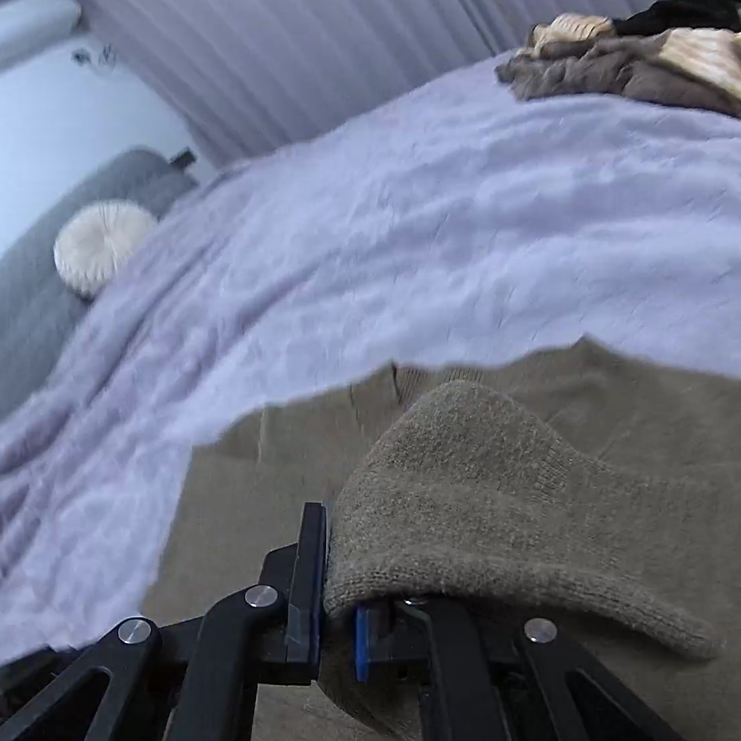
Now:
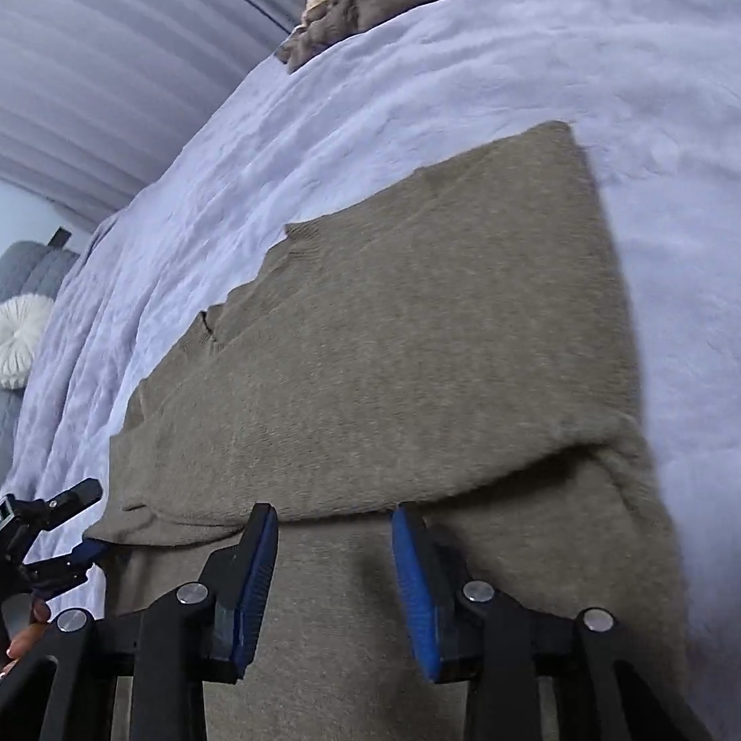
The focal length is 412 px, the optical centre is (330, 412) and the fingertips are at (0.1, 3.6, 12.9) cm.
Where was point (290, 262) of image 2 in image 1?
[582, 394]
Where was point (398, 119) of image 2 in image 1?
[738, 278]
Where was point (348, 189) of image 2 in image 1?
[663, 332]
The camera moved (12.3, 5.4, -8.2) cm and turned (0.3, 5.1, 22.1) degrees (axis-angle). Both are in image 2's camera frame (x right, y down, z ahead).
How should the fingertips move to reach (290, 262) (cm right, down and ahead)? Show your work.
In image 1: (582, 394)
Lens distortion: too large to triangulate
Depth by eye ~ 27.2 cm
Right of the camera ~ -2.8 cm
Down from the camera ~ -10.5 cm
From the fingertips = (right, down, depth) - fingertips = (-2.8, -10.5, 27.2) - (0.1, 3.6, 12.9) = (-2.9, -14.1, 14.3) cm
Would closing now pinch that exact spot? no
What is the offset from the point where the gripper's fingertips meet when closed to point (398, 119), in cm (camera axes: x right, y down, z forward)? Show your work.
In image 1: (738, 278)
Lens distortion: too large to triangulate
Depth by eye ~ 23.2 cm
Right of the camera ~ 4.7 cm
Down from the camera ~ -20.6 cm
From the fingertips = (right, down, depth) - fingertips = (4.7, -20.6, 23.2) - (0.1, 3.6, 12.9) = (4.6, -24.2, 10.3) cm
Would closing now pinch that exact spot? no
